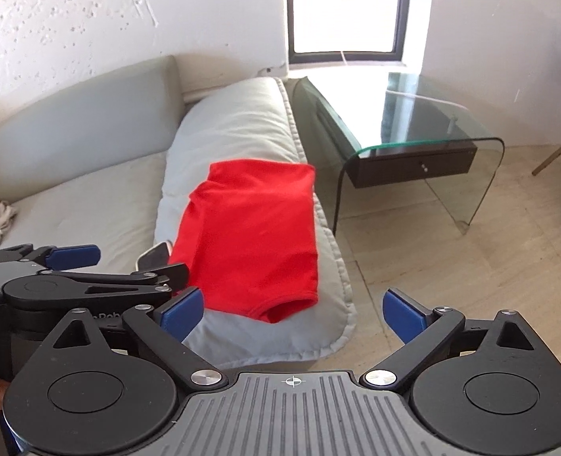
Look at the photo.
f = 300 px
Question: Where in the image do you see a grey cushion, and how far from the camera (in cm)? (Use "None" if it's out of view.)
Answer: (x=235, y=121), 62.6 centimeters

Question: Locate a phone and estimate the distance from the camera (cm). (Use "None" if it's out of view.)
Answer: (x=156, y=254), 49.9 centimeters

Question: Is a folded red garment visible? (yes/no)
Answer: yes

